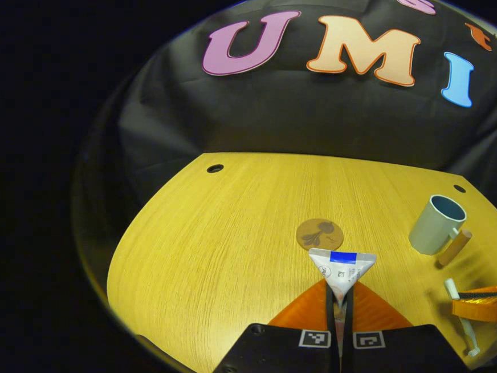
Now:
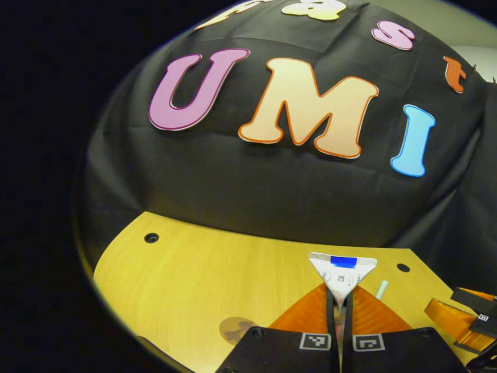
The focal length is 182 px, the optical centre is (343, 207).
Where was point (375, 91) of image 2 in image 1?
[417, 40]
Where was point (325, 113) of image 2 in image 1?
[379, 53]
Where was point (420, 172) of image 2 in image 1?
[468, 104]
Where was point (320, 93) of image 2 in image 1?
[372, 39]
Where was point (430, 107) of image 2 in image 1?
[466, 56]
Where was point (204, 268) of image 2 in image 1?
[278, 181]
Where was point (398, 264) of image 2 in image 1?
[454, 185]
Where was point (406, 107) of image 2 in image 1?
[446, 53]
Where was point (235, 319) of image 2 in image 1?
[315, 217]
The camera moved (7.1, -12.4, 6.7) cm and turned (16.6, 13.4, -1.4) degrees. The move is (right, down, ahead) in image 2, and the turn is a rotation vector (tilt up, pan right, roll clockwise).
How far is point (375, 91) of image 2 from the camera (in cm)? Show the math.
Match in image 1: (417, 40)
Lens distortion: too large to triangulate
Estimated depth ≈ 43.8 cm
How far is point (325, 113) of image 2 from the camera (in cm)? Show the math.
Match in image 1: (379, 53)
Lens distortion: too large to triangulate
Estimated depth ≈ 42.7 cm
